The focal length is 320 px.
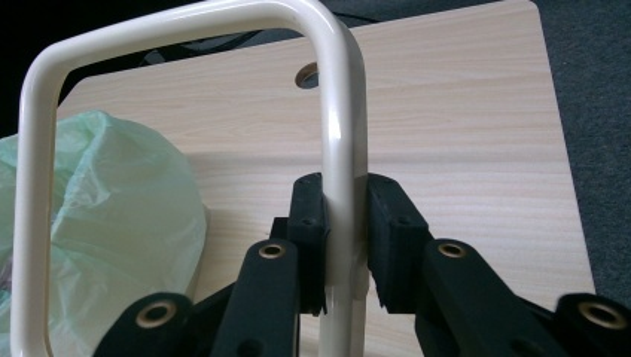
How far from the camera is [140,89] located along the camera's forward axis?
1.805ft

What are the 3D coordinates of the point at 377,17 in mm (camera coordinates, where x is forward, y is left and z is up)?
(1495, -289, 748)

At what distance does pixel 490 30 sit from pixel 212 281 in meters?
0.393

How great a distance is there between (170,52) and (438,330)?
191.5cm

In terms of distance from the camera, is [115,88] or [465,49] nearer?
[465,49]

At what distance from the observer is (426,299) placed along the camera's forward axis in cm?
7.3

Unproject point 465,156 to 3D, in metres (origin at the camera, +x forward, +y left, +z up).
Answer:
(0.286, -0.133, 0.019)

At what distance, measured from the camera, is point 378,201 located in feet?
0.281

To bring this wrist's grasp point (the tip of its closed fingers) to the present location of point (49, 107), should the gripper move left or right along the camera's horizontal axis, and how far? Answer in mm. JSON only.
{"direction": "left", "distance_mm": 145}

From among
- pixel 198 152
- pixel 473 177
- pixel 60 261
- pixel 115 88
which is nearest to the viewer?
pixel 60 261

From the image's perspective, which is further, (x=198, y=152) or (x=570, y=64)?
(x=570, y=64)

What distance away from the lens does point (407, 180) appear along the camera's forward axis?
0.293 meters

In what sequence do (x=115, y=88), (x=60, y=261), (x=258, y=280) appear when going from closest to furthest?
1. (x=258, y=280)
2. (x=60, y=261)
3. (x=115, y=88)

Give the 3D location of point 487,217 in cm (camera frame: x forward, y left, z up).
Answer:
(25.3, -13.5, -3.1)

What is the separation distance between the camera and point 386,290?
0.258ft

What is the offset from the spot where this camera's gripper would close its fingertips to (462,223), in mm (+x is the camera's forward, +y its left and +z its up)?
(144, -108, -30)

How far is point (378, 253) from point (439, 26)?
38.5cm

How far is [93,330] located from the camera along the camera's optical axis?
0.215 m

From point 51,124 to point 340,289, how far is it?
0.563 feet

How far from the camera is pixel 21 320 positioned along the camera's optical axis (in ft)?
0.499

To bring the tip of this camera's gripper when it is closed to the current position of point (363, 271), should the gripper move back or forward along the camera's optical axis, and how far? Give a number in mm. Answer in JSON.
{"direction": "back", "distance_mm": 18}

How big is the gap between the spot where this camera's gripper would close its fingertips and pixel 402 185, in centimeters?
19.3

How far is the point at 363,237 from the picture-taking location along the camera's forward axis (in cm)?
9.4

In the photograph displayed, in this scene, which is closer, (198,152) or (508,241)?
(508,241)

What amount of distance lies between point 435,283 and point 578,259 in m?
0.220

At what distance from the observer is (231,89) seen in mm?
460

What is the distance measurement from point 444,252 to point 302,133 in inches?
12.05
